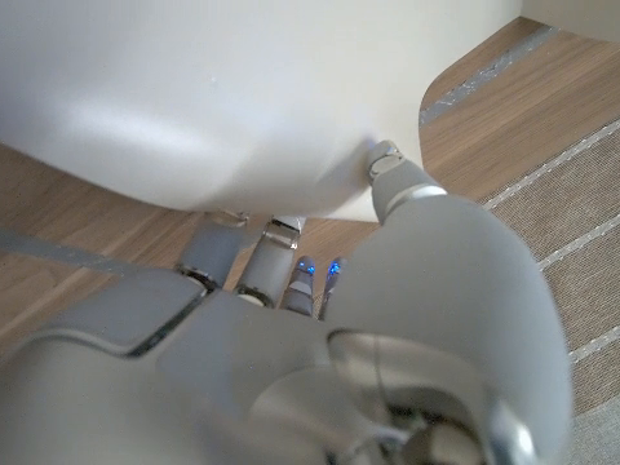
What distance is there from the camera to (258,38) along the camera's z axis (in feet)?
0.406

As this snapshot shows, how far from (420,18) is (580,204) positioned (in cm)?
41.6

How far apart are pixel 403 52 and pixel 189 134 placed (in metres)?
0.117

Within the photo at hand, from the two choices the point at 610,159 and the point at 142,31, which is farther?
the point at 610,159

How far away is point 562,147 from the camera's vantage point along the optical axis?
1.364 ft

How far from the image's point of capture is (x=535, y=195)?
423mm

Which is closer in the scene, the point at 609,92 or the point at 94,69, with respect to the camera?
the point at 94,69

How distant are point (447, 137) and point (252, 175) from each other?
0.220 meters

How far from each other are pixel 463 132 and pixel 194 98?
261 mm

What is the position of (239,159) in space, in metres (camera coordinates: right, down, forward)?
(-0.033, -0.032, 0.139)

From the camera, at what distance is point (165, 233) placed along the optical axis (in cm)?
23.8

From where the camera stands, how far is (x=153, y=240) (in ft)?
0.787

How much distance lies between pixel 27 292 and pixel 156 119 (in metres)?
0.210

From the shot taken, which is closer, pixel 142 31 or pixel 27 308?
pixel 142 31

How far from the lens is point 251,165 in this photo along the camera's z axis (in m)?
0.143

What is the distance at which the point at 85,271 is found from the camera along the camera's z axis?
0.780ft

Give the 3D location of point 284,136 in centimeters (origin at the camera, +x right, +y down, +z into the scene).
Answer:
(-1.2, -4.3, 14.3)

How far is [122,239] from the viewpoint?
8.89 inches

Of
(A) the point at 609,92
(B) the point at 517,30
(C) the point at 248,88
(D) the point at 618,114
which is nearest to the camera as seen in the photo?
(C) the point at 248,88

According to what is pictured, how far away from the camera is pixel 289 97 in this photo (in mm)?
137

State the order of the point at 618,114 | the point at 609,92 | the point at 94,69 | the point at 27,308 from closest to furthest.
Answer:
the point at 94,69 < the point at 27,308 < the point at 609,92 < the point at 618,114

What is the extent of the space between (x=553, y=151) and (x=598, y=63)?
0.156 metres

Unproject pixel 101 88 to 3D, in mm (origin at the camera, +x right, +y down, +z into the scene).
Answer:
(-77, -49, 112)
